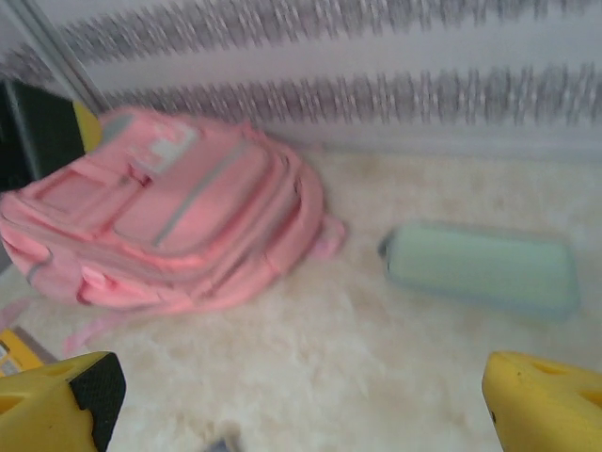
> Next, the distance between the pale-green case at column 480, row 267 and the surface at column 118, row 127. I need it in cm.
58.2 cm
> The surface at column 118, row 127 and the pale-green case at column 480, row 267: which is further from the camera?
The surface at column 118, row 127
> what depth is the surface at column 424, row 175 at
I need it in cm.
51.8 cm
